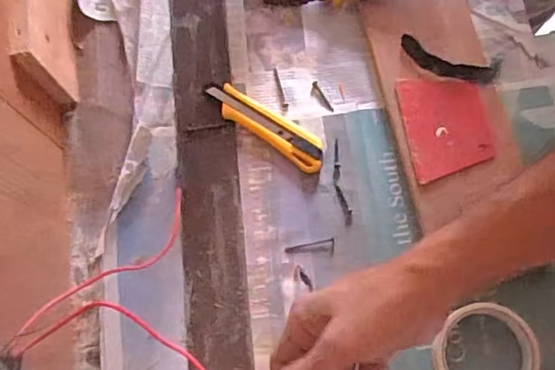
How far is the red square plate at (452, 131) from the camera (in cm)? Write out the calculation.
Edges: (419, 77), (443, 179)
True size parallel to the image plane: about 10.6 cm
Size in the image = sqrt((443 - 419)^2 + (179 - 77)^2) = 105 px
Focal length: about 560 px
Distance = focal length * true size / size in the image = 560 * 10.6 / 105 = 56.5 cm
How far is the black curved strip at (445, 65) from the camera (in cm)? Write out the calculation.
Edges: (401, 46), (497, 75)
True size parallel to the image plane: about 10.4 cm
Size in the image = sqrt((497 - 401)^2 + (75 - 46)^2) = 100 px
Distance = focal length * true size / size in the image = 560 * 10.4 / 100 = 58.2 cm
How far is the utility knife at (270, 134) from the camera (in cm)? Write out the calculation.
Edges: (208, 85), (323, 163)
True size parallel to the image plane: about 14.4 cm
Size in the image = sqrt((323 - 208)^2 + (163 - 85)^2) = 139 px
Distance = focal length * true size / size in the image = 560 * 14.4 / 139 = 58.0 cm
